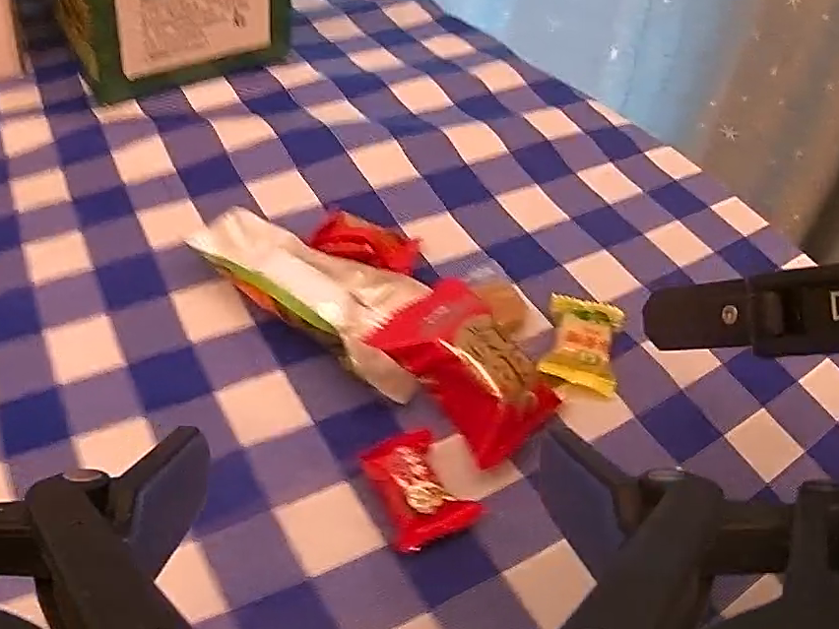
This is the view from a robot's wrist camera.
closest to lens, the red wrapper near (x=486, y=387) or the small red candy near (x=345, y=236): the red wrapper
the red wrapper near (x=486, y=387) span across: 3.3 cm
longest extent of the red wrapper near (x=486, y=387): 6.2 cm
